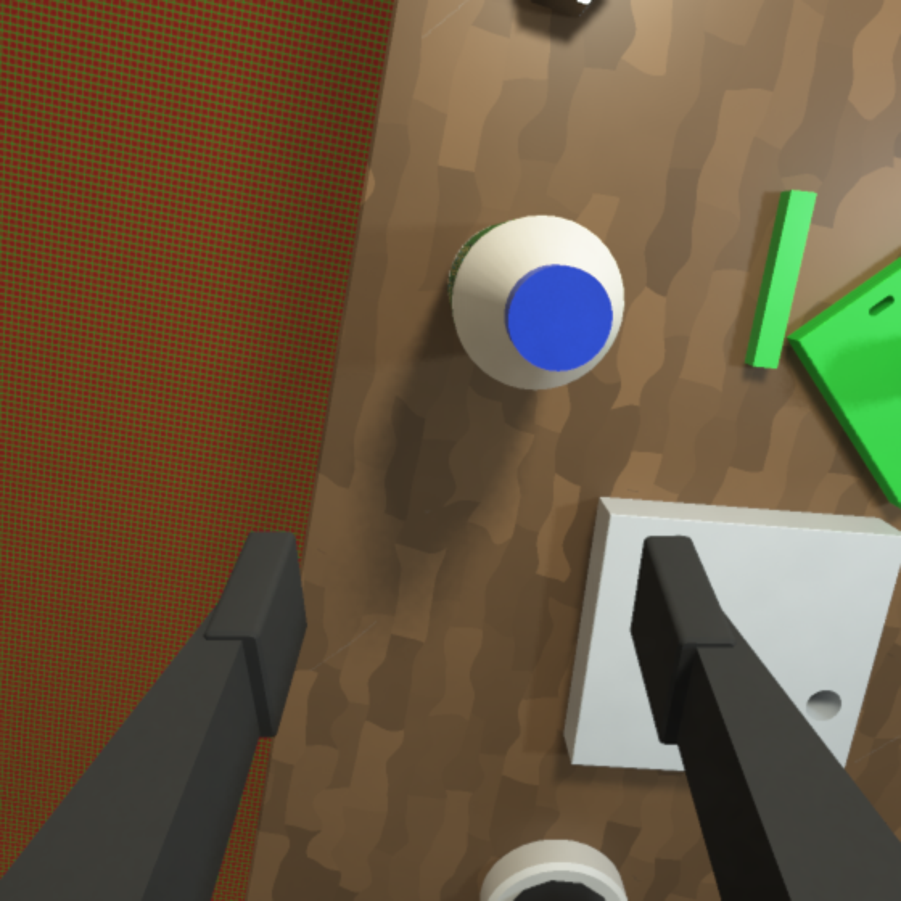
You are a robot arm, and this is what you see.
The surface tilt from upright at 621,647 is 90 degrees.
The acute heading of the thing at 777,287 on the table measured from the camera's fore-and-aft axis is 10 degrees.
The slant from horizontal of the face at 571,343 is 0 degrees.
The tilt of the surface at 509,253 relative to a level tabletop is 61 degrees.
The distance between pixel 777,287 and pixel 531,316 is 19.6 centimetres.
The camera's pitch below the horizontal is 74 degrees.
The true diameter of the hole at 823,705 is 1.9 centimetres.
